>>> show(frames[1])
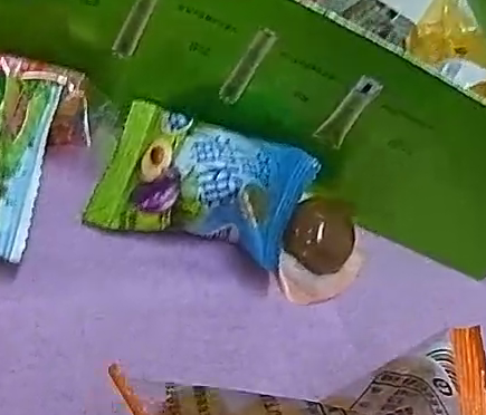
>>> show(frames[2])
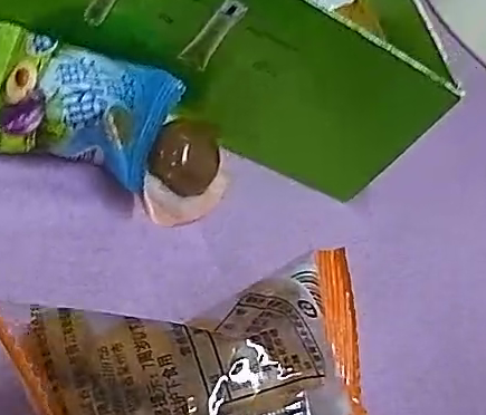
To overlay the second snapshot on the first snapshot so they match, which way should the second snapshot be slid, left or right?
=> Right
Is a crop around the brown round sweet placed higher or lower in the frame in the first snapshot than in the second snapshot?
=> Lower
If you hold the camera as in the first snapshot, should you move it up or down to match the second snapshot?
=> Down
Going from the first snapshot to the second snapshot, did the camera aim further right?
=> Yes
